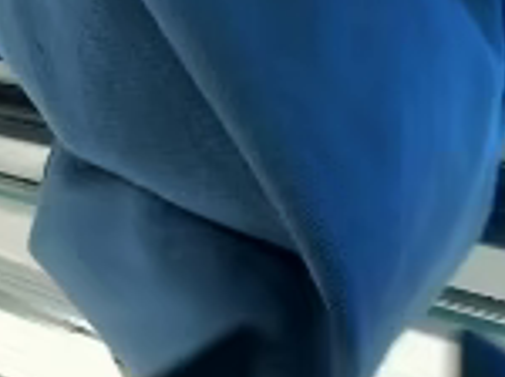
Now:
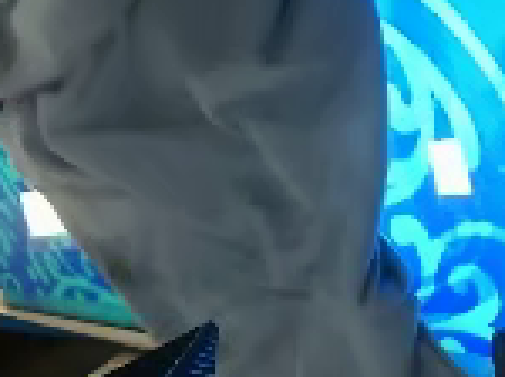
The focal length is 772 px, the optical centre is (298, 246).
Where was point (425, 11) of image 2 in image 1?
out of view
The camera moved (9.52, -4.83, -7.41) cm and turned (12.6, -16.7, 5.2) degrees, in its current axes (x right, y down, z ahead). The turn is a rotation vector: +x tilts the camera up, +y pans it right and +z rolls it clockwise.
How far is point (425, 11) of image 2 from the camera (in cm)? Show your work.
In image 1: out of view, so can't triangulate
Depth ≈ 22.9 cm
